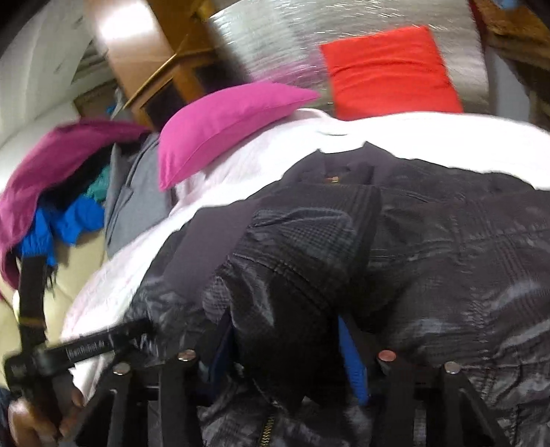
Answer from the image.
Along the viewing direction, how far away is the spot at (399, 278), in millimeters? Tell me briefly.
The spot at (399, 278) appears at a camera distance of 139 millimeters.
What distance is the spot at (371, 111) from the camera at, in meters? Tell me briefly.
The range from the camera to the spot at (371, 111) is 0.540 meters.
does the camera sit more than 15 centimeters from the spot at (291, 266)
No
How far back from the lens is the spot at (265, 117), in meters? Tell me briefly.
The depth of the spot at (265, 117) is 0.472 meters.
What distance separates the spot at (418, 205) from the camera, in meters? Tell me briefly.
The z-distance from the camera to the spot at (418, 205) is 0.189 meters.
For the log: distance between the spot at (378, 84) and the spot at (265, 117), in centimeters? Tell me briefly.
Measured in 3D, the distance from the spot at (378, 84) to the spot at (265, 117) is 36.3 centimeters.
